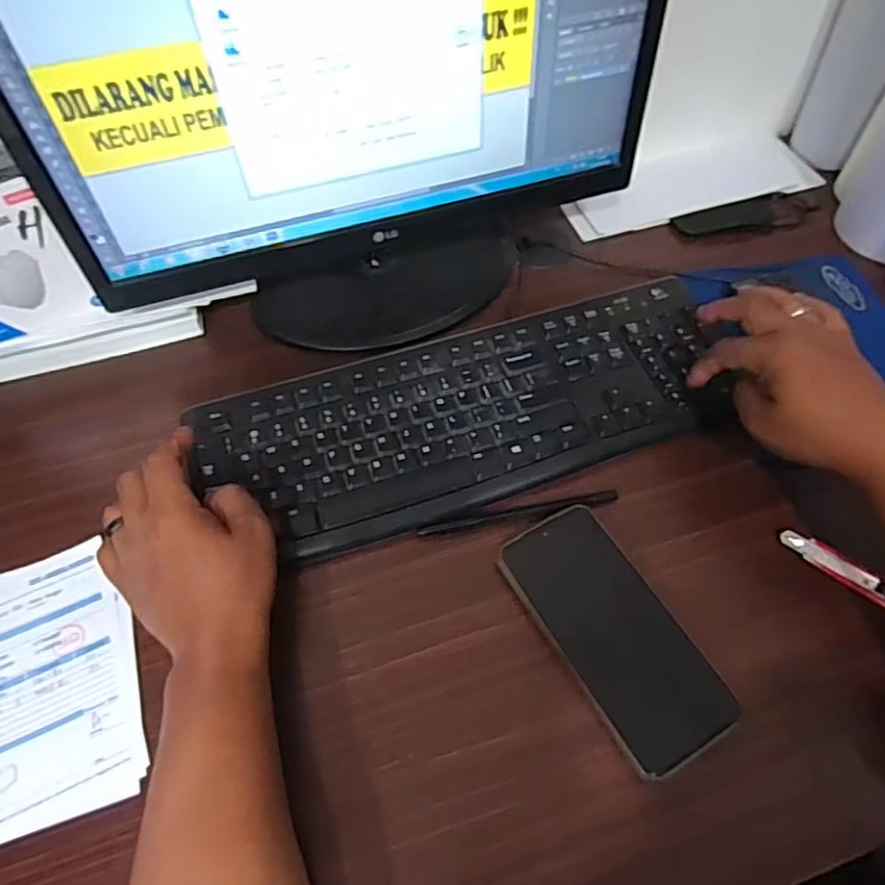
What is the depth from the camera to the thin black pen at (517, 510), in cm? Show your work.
Opposite edges: (417, 530), (617, 494)
True size across the line of sight ≈ 14.6 cm
Size in pixels = √((617 - 417)² + (530 - 494)²) = 203 px
Focal length ≈ 630 px
Depth = focal length × true size / size in pixels = 630 × 14.6 / 203 = 45.3 cm
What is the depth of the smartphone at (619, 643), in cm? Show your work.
Opposite edges: (532, 526), (698, 754)
True size across the line of sight ≈ 17.8 cm
Size in pixels = √((698 - 532)² + (754 - 526)²) = 282 px
Depth = focal length × true size / size in pixels = 630 × 17.8 / 282 = 39.8 cm
